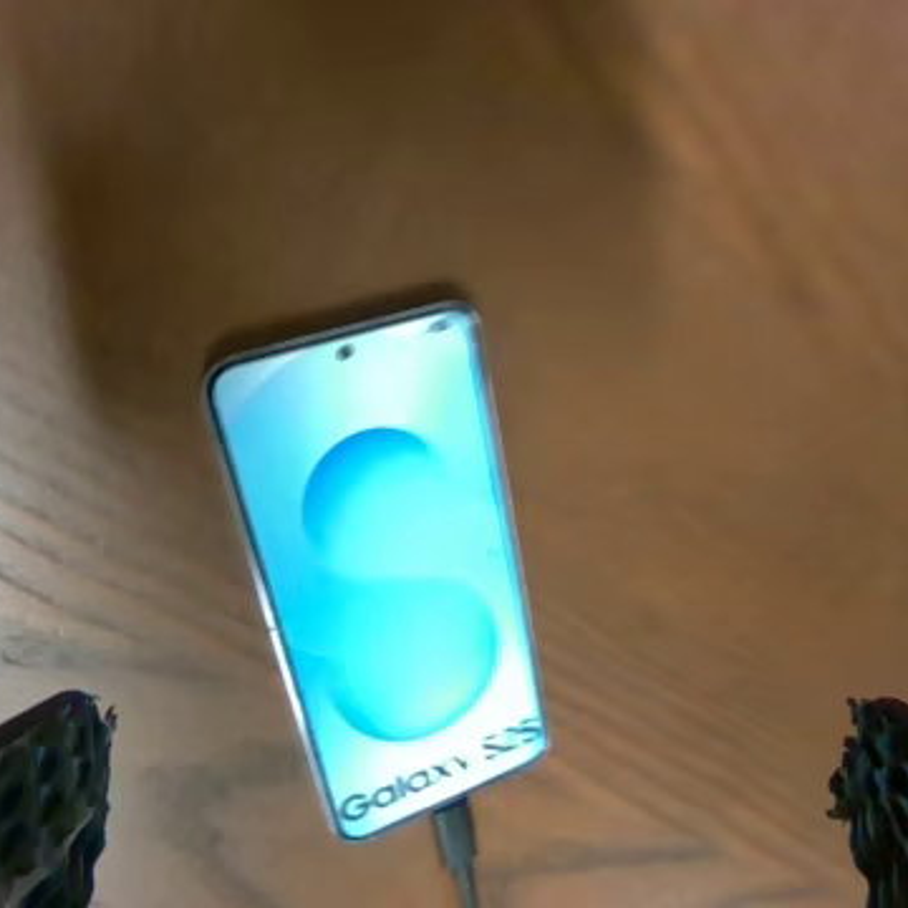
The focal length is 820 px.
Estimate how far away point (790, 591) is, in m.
0.303
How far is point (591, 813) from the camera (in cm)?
28.5
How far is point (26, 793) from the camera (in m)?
0.080
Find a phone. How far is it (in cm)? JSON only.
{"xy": [351, 407], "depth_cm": 20.7}
